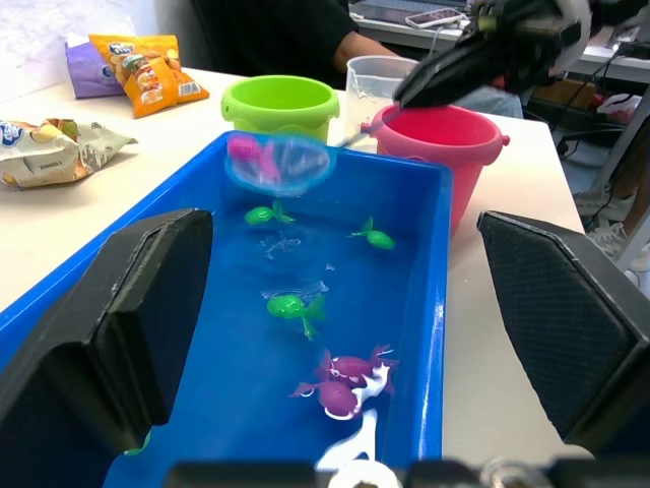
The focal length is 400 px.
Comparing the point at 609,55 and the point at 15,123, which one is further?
the point at 609,55

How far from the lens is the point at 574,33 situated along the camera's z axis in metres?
0.230

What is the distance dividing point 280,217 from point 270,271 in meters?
0.070

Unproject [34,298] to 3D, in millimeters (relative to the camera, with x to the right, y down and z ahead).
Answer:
(-135, 26, 187)

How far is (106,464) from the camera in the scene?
0.209 feet

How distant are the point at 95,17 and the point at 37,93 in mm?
178

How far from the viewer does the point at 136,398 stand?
6.3 cm

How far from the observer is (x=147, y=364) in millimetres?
62

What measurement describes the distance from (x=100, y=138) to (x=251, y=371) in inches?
13.52

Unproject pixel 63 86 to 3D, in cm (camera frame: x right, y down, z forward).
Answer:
(-41.9, -25.6, 64.8)

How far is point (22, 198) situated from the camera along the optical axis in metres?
0.388

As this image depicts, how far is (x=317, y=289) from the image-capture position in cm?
28.1

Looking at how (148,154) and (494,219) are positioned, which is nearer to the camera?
(494,219)

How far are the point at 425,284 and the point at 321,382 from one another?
7.7 cm

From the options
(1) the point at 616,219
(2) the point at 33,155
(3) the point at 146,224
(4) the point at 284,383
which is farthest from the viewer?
(1) the point at 616,219

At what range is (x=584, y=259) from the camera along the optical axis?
68mm

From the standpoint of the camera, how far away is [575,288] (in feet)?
0.206
